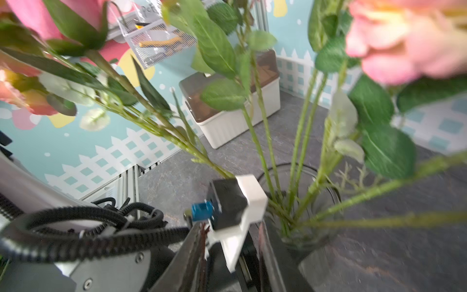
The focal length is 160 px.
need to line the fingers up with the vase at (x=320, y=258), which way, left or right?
Right

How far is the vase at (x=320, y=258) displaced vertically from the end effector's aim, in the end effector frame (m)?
Down by 0.238 m

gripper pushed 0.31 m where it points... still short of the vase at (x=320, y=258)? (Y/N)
N

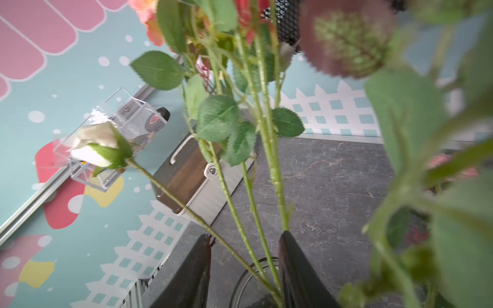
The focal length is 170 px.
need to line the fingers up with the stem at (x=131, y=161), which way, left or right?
Left

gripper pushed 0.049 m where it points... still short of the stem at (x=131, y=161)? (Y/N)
Y

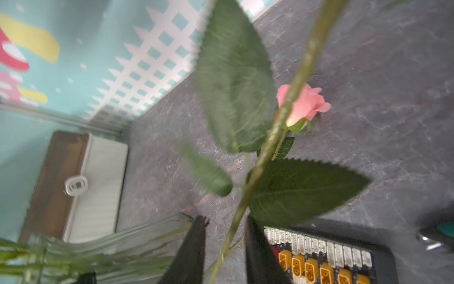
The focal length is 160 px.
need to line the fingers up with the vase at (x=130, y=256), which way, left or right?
Left

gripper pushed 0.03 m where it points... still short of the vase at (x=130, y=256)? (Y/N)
Y

